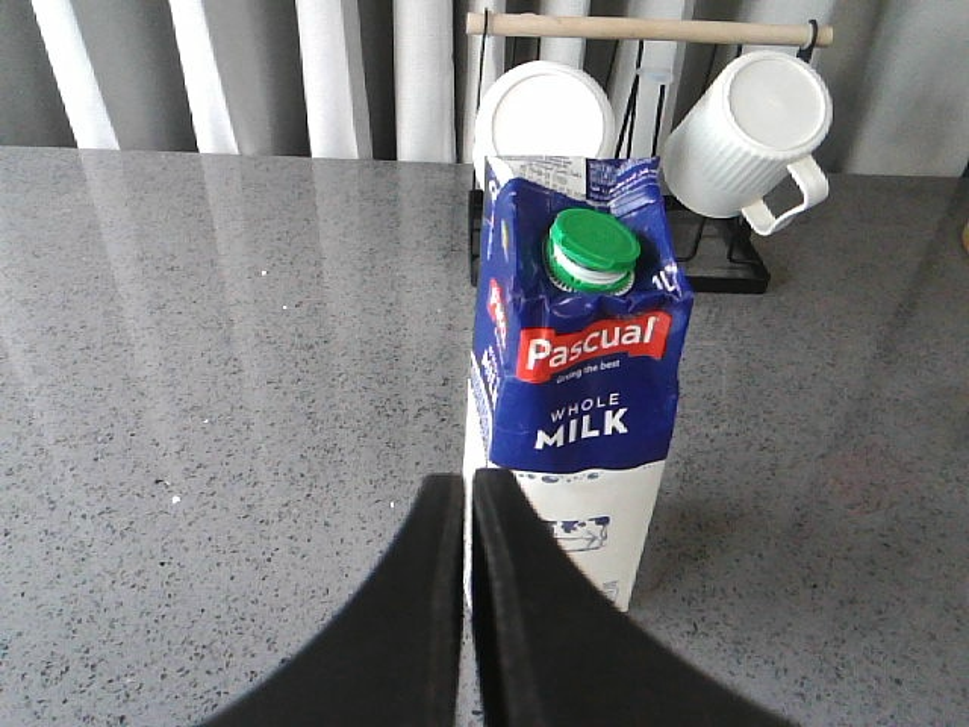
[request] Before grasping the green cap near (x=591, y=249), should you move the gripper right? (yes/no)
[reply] Yes.
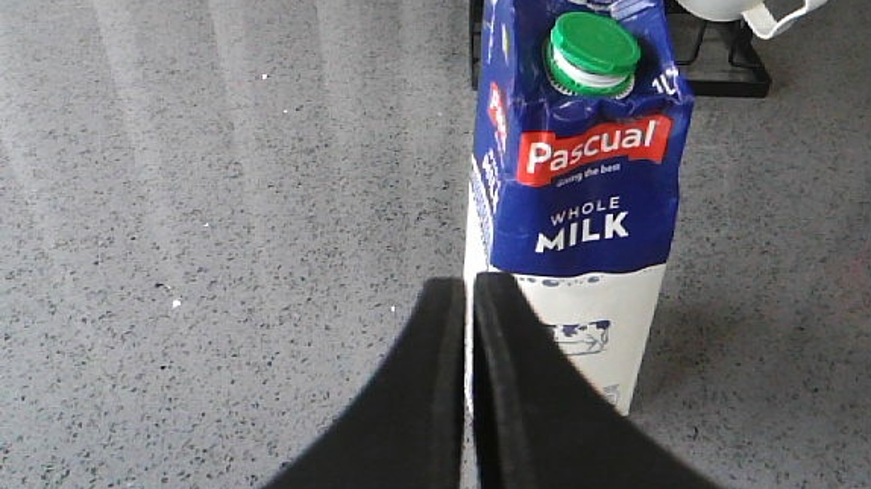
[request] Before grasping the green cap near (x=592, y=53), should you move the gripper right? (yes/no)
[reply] Yes.
